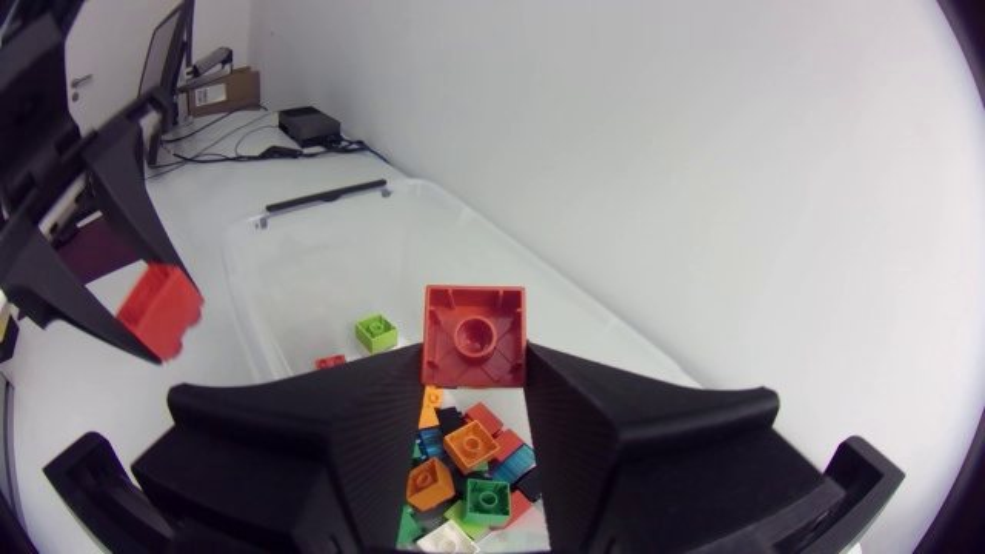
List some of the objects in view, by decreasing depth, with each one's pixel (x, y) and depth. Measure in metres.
- cardboard box: [240, 88]; 1.505 m
- lime green toy brick: [374, 333]; 0.320 m
- orange toy brick: [433, 396]; 0.302 m
- clear plastic bin: [300, 280]; 0.269 m
- blue toy brick: [431, 439]; 0.261 m
- blue toy brick: [519, 462]; 0.255 m
- orange toy brick: [470, 447]; 0.244 m
- orange toy brick: [430, 483]; 0.221 m
- green toy brick: [488, 503]; 0.209 m
- lime green toy brick: [454, 513]; 0.208 m
- lime green toy brick: [410, 531]; 0.191 m

